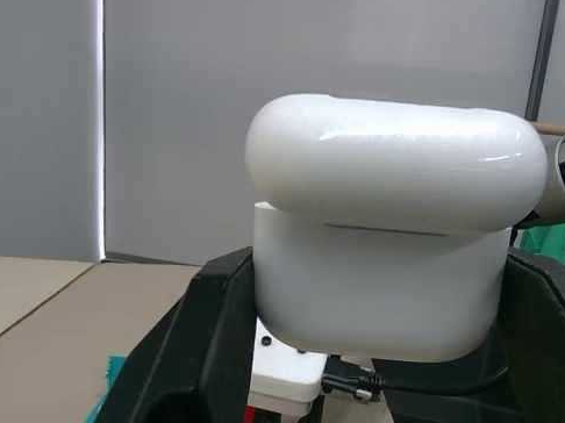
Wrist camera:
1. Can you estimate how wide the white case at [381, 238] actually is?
4.8 cm
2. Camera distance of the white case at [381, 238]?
8.6 cm
